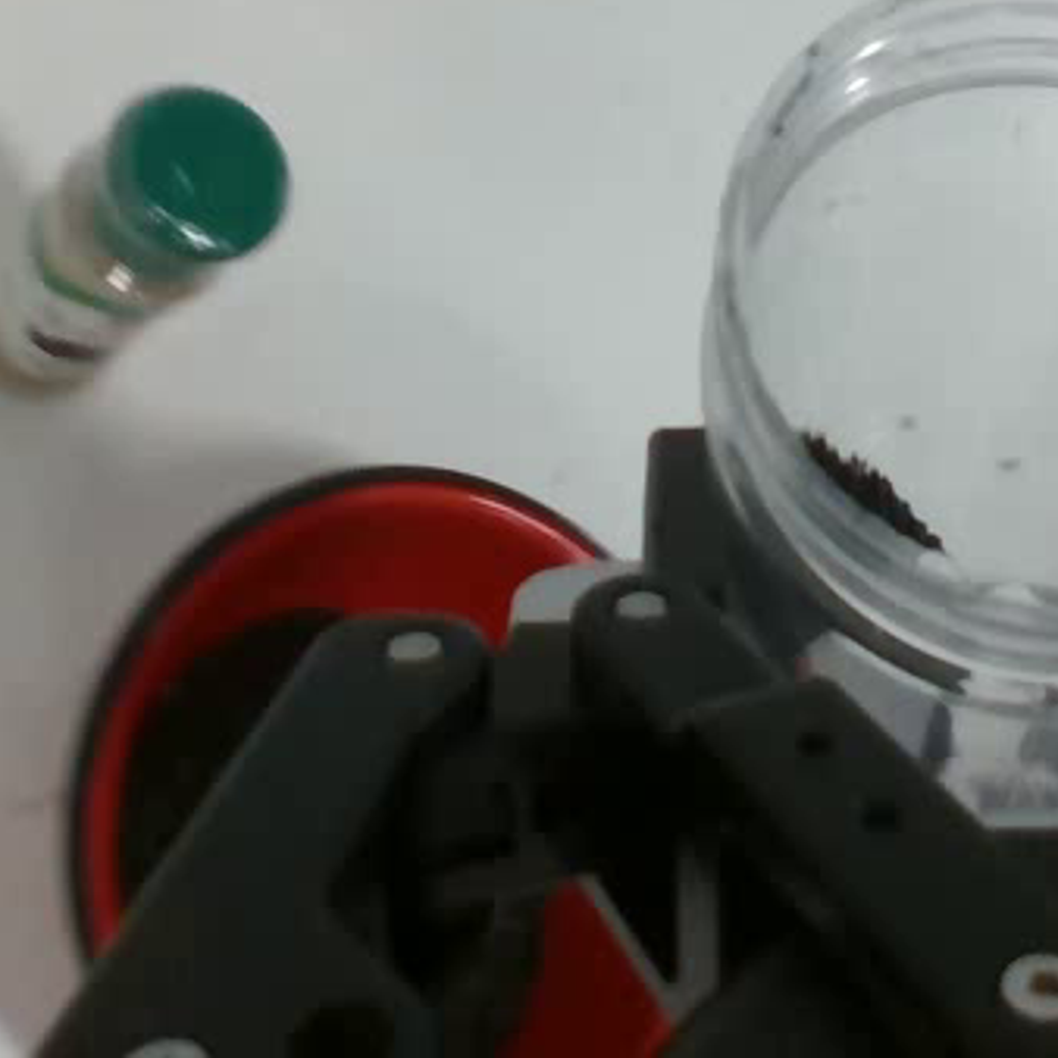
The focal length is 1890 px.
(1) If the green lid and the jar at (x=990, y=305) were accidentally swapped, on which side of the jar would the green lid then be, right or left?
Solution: right
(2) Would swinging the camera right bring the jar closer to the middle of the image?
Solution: yes
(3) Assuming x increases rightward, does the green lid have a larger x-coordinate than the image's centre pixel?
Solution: no
